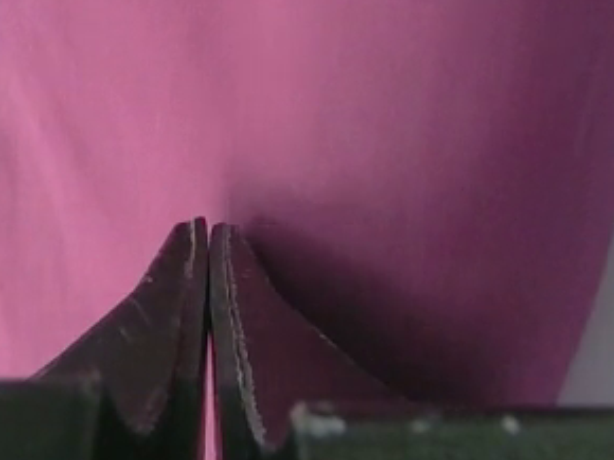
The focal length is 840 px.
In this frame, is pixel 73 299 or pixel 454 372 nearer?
pixel 454 372

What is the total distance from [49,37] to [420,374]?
0.115 meters

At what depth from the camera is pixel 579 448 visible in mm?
35

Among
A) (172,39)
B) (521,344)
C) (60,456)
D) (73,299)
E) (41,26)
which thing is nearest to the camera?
(60,456)

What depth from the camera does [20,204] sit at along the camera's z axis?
0.248m

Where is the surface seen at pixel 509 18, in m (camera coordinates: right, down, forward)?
(0.020, -0.021, 0.085)

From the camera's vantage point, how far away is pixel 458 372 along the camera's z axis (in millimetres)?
118

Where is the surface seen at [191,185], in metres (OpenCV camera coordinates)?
(-0.022, -0.008, 0.154)

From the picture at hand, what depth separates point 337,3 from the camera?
10.3 cm

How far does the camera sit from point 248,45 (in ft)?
0.401

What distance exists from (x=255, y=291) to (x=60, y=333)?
157 millimetres

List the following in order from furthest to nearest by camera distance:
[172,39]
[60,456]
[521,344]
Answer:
[172,39], [521,344], [60,456]

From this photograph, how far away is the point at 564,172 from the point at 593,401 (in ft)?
0.190

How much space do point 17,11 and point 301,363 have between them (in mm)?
143

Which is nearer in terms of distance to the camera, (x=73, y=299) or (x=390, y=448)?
(x=390, y=448)

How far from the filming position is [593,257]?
0.094 metres

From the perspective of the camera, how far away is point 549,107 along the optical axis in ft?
0.285

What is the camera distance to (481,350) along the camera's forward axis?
0.112m

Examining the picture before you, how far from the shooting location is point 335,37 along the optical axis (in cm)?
10.6

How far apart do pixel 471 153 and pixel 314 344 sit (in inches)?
1.10

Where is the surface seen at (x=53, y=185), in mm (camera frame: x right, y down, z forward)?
(-68, -12, 218)

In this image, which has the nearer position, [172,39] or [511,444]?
[511,444]
